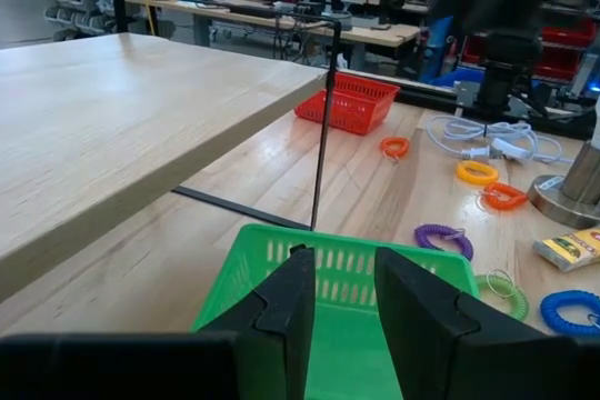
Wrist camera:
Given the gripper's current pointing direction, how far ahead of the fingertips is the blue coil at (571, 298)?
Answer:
151 mm
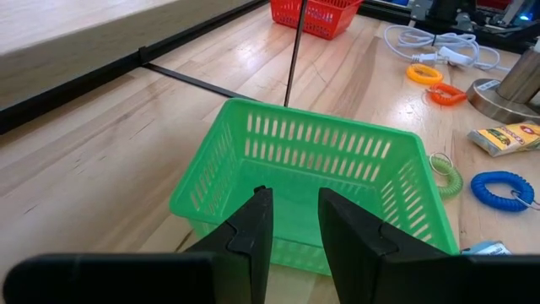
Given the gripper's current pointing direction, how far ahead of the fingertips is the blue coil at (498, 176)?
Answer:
146 mm
